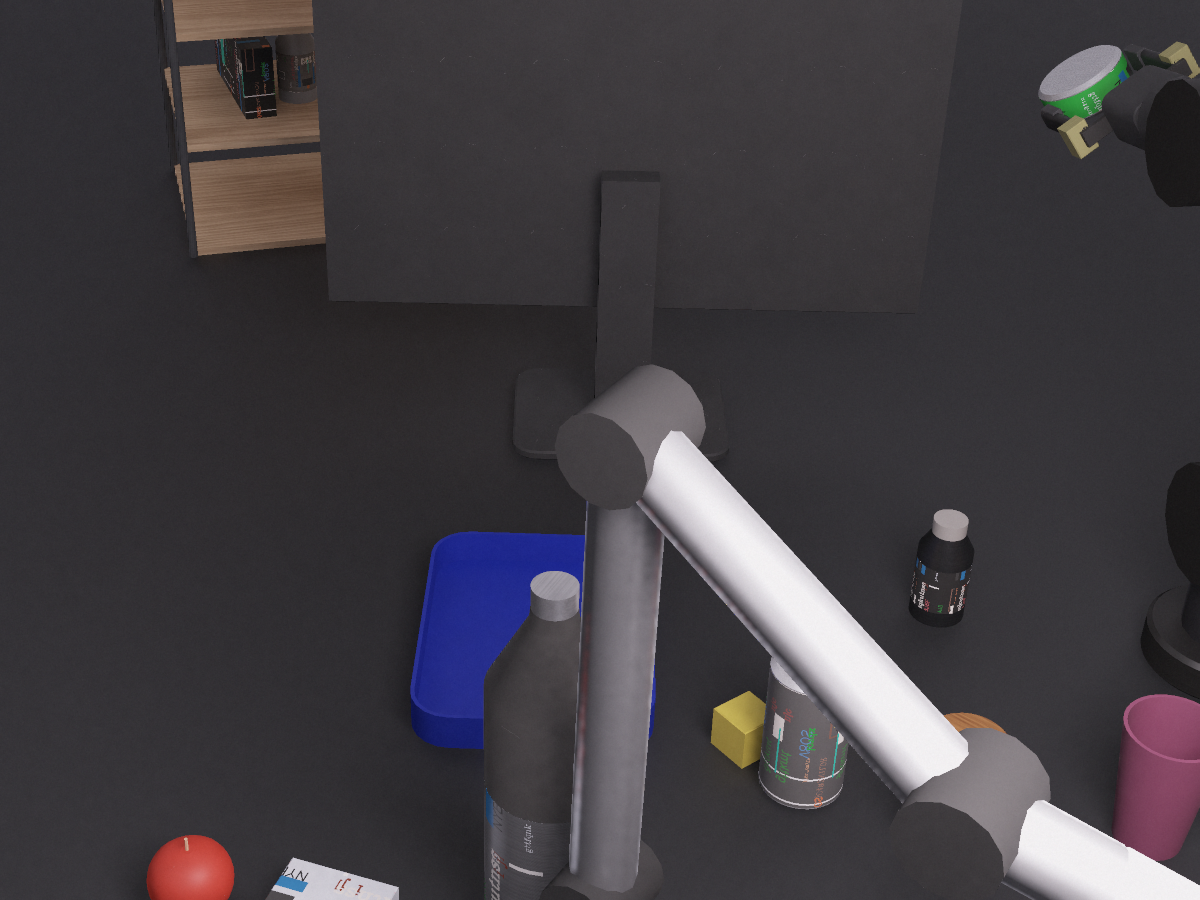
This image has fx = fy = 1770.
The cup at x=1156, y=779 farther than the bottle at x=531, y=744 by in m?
0.19m.
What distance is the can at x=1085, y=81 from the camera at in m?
1.65m.
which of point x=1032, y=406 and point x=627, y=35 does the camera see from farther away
Point x=1032, y=406.
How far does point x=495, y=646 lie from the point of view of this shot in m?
1.51m.
